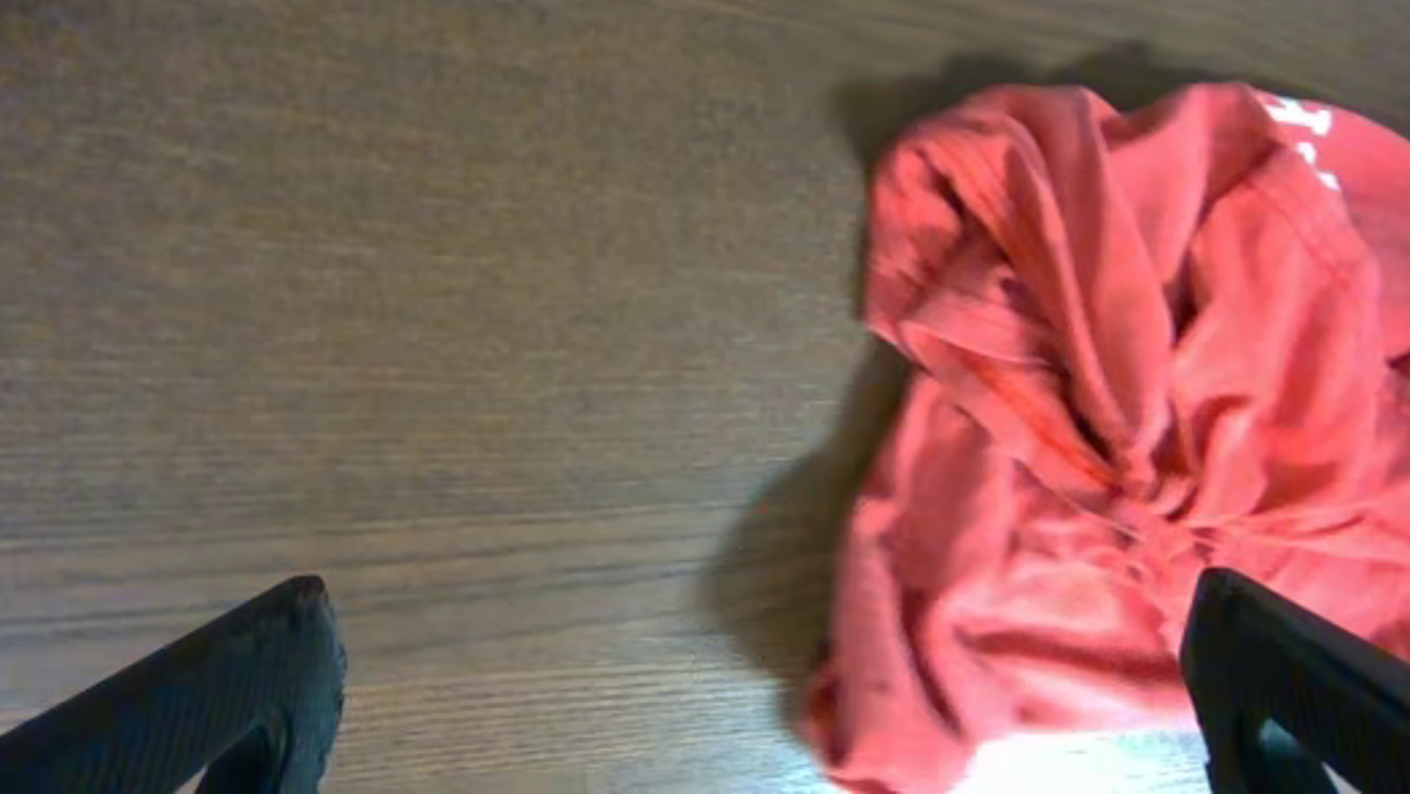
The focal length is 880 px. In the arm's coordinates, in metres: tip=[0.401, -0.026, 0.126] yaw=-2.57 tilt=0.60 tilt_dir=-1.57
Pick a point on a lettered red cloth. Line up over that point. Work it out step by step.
Lettered red cloth: pixel (1260, 337)
Spot straight below the gripper: (578, 463)
Gap right in the picture: about 0.213 m
Gap up in the picture: about 0.034 m
Picture right, in the arm's axes = (cos(yaw), sin(yaw)) = (cos(-2.57), sin(-2.57)) = (-0.841, -0.541)
Picture up, in the arm's axes = (-sin(yaw), cos(yaw)) = (0.541, -0.841)
Move = gap right * picture right + gap up * picture up = 0.213 * (-0.841, -0.541) + 0.034 * (0.541, -0.841) = (-0.161, -0.144) m
Target = tip + move = (0.401, -0.026) + (-0.161, -0.144) = (0.240, -0.170) m
Distance to move = sqrt((-0.161)^2 + (-0.144)^2) = 0.216 m
Lined up to begin with (within 0.02 m)? 0.216 >= 0.02, so no
